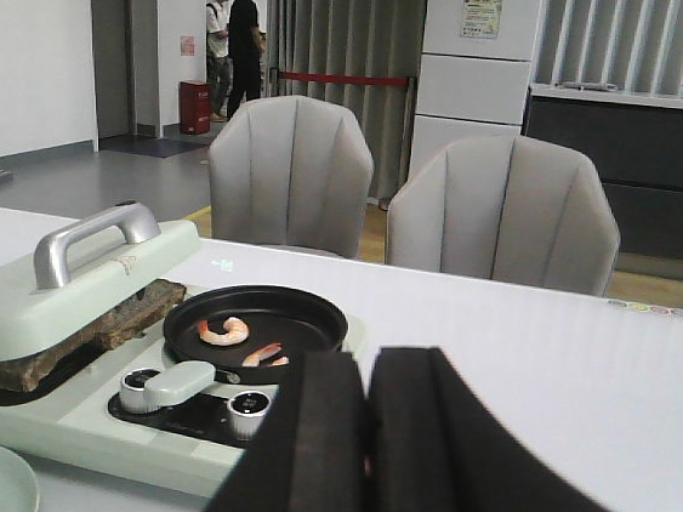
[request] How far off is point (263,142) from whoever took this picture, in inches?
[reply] About 71.9 in.
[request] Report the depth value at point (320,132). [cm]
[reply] The depth is 182.2 cm.
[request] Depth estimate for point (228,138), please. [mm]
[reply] Estimated at 1756 mm.
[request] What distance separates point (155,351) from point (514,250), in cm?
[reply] They're about 97.8 cm apart.
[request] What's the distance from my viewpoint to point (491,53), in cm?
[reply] Roughly 305.7 cm.
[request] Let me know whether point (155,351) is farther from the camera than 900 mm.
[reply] no
